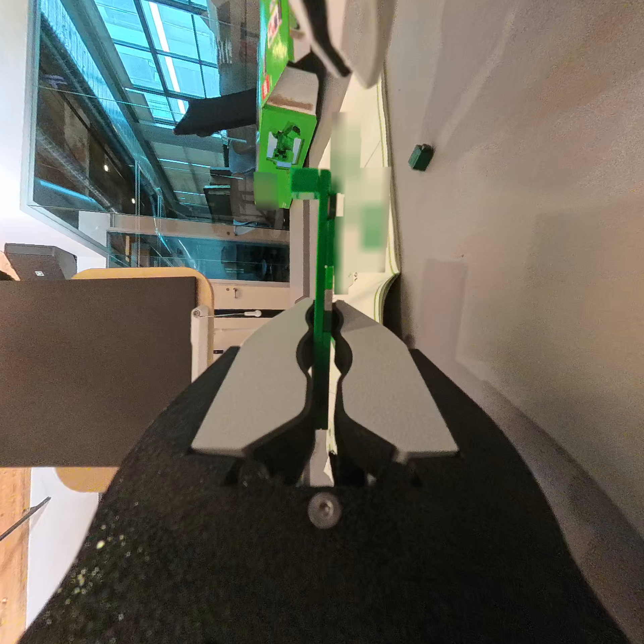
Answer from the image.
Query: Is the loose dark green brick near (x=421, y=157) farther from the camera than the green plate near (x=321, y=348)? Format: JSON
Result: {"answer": true}
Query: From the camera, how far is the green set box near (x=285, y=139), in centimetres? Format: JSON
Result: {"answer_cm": 39.9}
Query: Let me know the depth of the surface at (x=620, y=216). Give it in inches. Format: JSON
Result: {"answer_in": 2.9}
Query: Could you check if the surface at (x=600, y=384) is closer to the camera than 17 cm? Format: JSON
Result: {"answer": true}
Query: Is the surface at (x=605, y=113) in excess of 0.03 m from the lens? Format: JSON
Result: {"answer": true}
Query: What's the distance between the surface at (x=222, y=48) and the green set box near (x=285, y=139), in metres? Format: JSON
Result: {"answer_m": 4.380}
